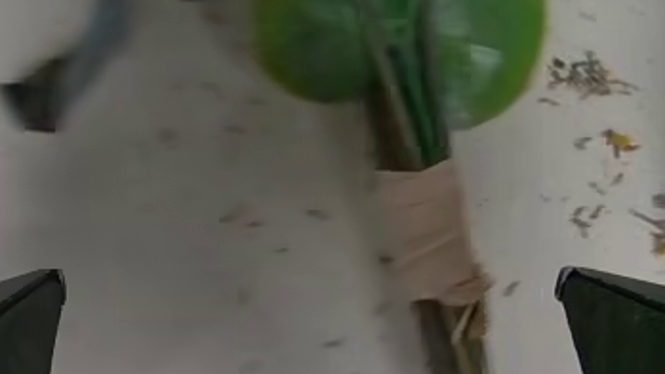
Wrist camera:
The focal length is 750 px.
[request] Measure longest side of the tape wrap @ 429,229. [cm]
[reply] 2.3 centimeters
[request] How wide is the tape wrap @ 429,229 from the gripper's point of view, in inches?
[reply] 0.5 inches
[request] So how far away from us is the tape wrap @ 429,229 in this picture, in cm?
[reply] 12.4 centimeters
